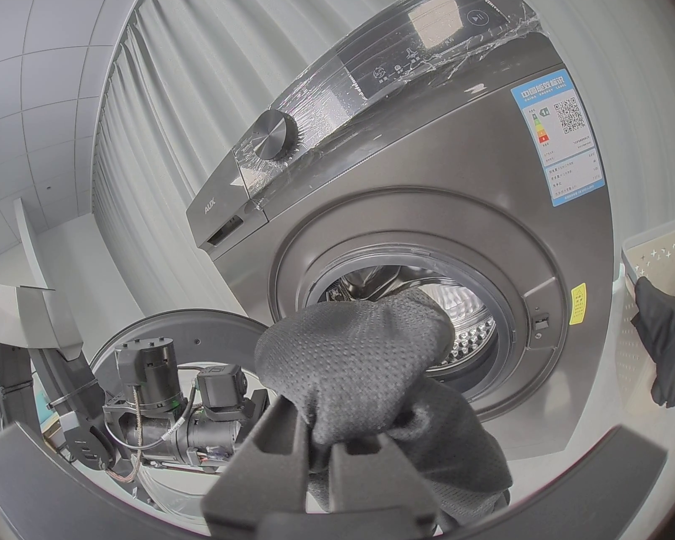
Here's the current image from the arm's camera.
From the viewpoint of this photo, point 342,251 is 28.3 centimeters away.
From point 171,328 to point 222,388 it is 19.7 centimeters.
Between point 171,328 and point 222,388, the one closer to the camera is point 222,388.
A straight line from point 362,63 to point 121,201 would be 276.0 centimeters long.
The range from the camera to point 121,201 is 157.8 centimeters.
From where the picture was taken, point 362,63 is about 15.3 centimeters away.
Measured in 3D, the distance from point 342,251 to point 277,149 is 14.8 centimeters.
